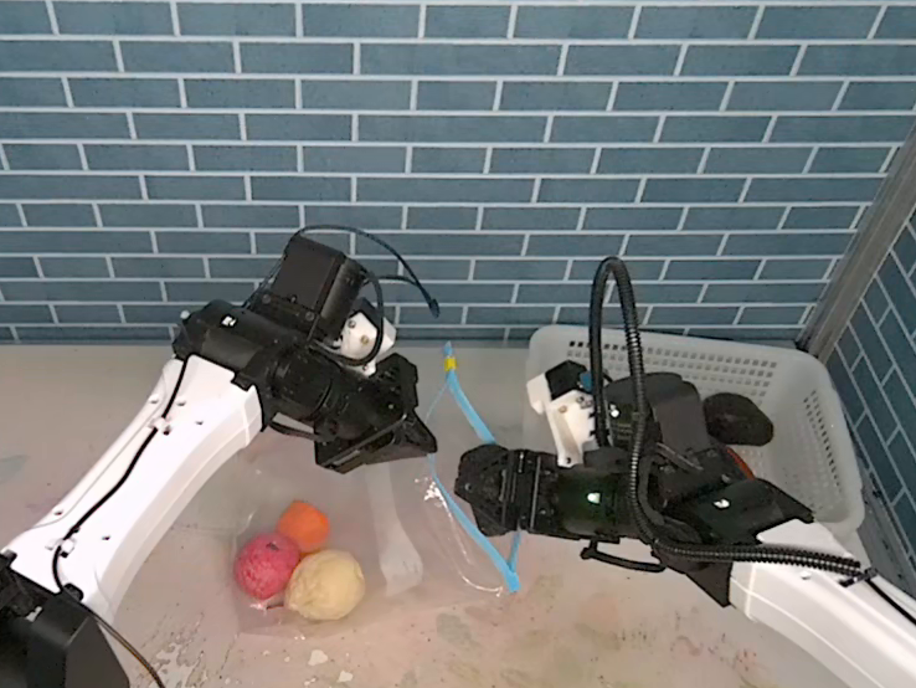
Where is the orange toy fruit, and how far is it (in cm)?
(309, 529), 98.5 cm
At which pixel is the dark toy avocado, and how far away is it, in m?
(731, 417), 1.092 m
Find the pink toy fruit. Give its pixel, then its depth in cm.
(263, 566), 94.6 cm
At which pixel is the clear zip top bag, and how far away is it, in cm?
(319, 547), 96.1 cm
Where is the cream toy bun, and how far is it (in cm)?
(323, 585), 94.1 cm
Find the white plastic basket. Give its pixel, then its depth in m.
(814, 466), 1.035 m
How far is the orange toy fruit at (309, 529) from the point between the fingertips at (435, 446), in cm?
22.8
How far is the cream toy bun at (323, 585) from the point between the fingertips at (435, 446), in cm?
21.9
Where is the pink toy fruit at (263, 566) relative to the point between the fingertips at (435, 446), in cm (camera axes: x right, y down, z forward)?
-16.5, 12.7, 13.2
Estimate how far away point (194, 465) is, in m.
0.567
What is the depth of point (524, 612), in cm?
98.6
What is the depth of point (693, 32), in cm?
93.7
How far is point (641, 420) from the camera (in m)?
0.641
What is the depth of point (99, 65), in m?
0.960
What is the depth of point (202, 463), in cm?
57.5
